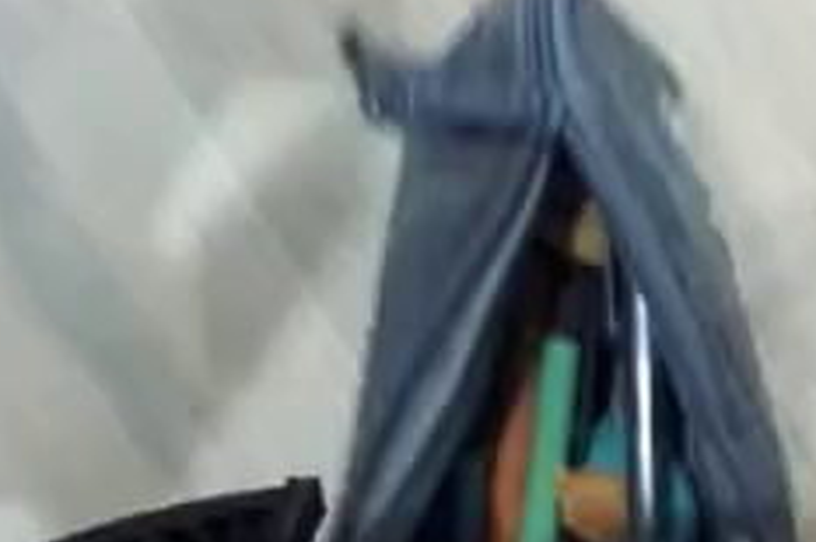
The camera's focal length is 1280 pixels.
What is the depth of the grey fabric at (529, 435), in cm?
28.7
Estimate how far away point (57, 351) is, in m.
0.377
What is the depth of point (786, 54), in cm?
36.4
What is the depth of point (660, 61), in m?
0.356
